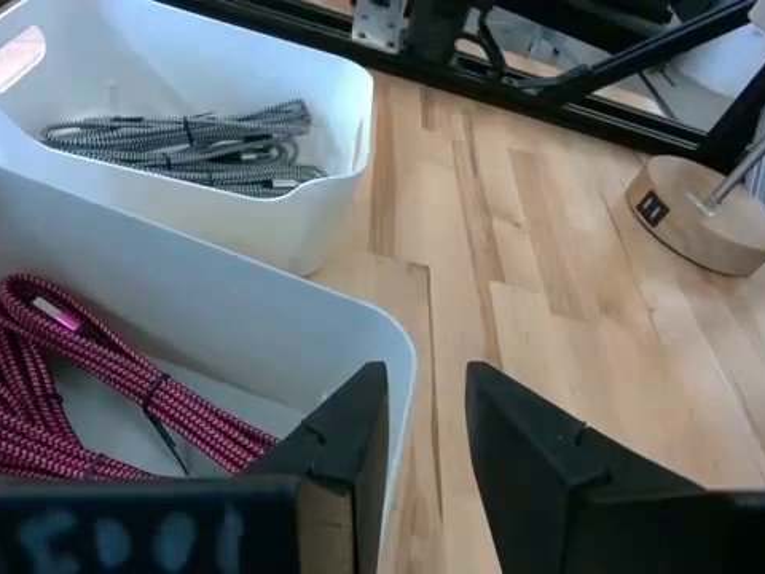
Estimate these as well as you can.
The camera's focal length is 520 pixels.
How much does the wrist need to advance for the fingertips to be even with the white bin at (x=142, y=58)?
about 28.2 cm
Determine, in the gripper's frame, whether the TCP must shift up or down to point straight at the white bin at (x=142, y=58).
up
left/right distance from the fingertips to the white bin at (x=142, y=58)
17.3 cm to the left
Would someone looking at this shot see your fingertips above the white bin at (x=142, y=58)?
no
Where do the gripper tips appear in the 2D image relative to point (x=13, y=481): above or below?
above
